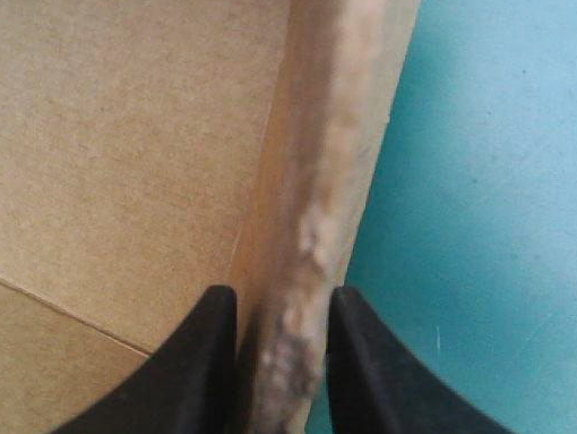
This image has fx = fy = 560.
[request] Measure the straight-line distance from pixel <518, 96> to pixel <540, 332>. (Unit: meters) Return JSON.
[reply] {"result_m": 0.081}
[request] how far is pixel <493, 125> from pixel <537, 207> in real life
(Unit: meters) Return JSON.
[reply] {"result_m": 0.032}
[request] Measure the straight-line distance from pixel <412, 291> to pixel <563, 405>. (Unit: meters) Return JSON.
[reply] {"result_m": 0.060}
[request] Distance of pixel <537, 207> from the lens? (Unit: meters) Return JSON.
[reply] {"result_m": 0.196}
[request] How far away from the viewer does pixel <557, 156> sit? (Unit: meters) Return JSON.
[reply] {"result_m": 0.195}
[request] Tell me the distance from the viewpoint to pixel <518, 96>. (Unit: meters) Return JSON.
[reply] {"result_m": 0.198}
